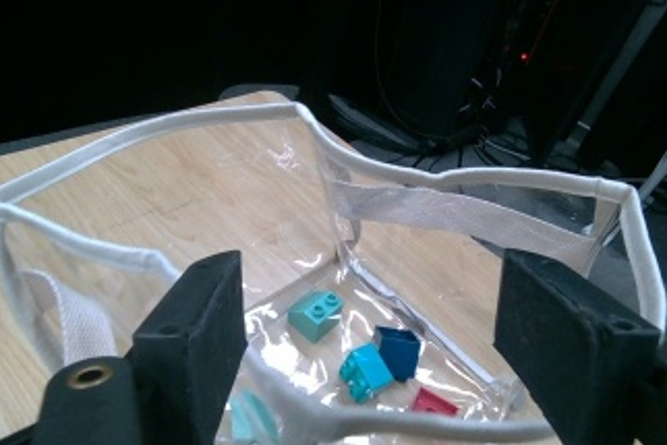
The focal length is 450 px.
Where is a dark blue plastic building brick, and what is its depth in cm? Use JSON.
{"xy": [398, 346], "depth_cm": 33.9}
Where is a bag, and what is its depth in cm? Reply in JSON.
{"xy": [380, 232], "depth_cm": 46.5}
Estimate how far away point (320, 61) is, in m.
1.531
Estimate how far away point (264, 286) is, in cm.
39.4
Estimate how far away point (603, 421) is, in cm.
7.1
